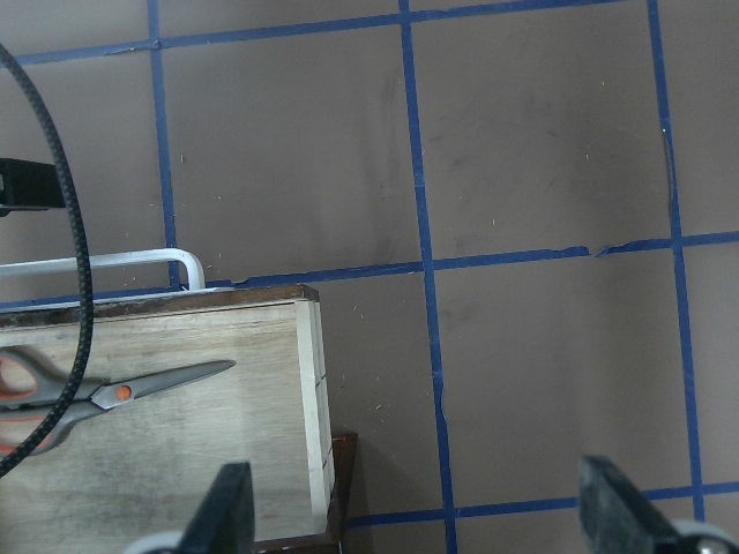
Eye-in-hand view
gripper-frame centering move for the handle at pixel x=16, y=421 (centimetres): left: 27.6 and down: 7.2
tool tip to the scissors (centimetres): 35.2
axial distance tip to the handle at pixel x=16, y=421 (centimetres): 22.5
